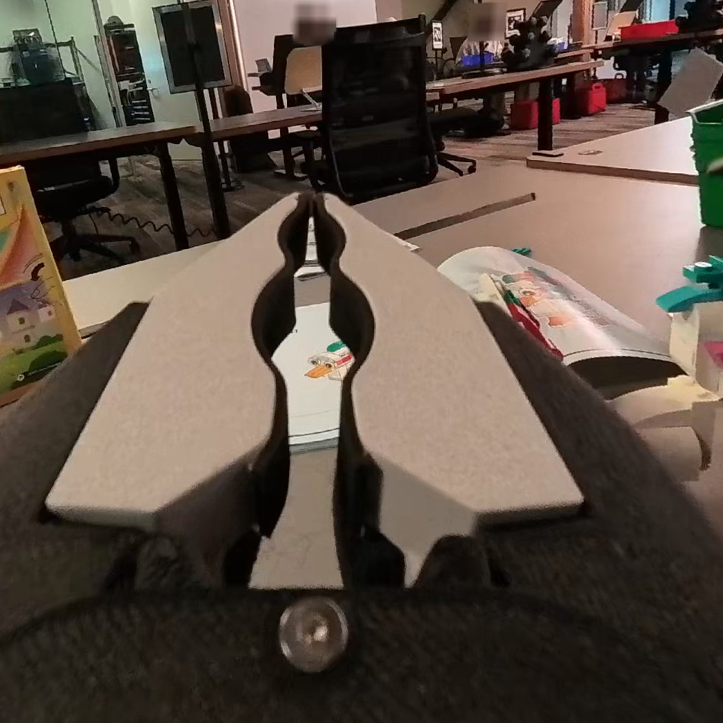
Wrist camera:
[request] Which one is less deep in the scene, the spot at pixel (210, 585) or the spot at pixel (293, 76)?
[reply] the spot at pixel (210, 585)
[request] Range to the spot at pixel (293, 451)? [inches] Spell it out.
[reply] eleven inches
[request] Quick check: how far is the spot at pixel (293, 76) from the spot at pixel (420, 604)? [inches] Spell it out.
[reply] one hundred eleven inches
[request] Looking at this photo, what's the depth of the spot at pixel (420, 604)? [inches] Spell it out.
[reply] two inches
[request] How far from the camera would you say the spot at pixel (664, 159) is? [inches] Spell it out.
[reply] twenty-eight inches
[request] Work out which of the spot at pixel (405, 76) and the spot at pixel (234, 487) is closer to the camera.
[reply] the spot at pixel (234, 487)
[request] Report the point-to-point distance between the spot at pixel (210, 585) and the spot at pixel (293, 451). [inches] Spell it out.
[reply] eight inches
